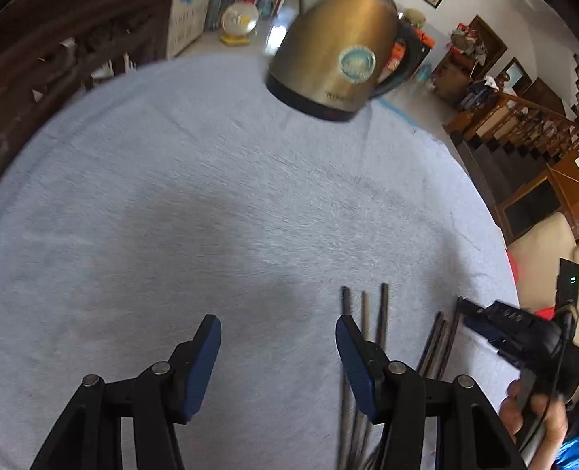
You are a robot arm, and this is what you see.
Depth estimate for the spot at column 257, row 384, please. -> 0.137 meters
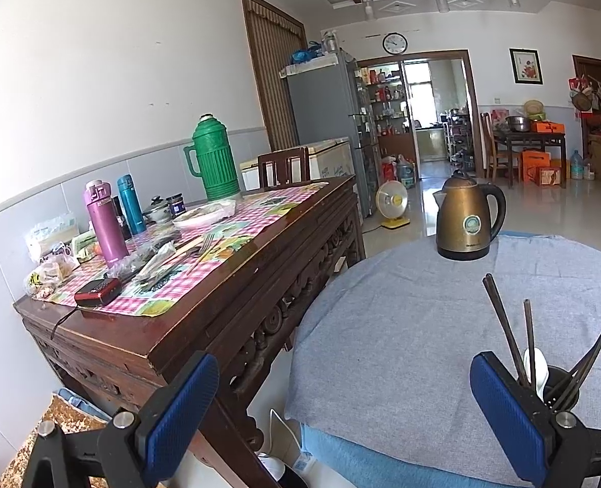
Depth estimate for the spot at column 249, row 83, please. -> 2.443 meters
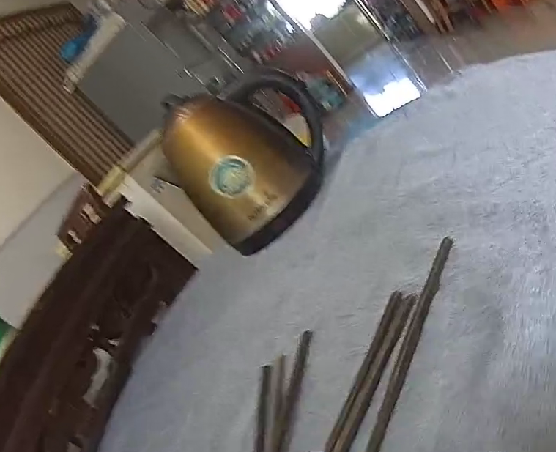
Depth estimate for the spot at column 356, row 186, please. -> 0.507 meters
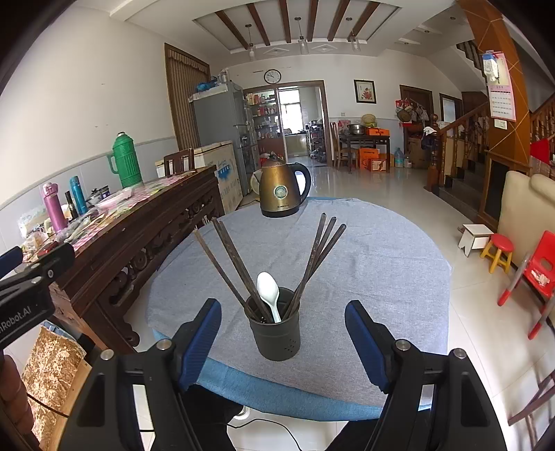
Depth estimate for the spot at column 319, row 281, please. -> 0.489 meters
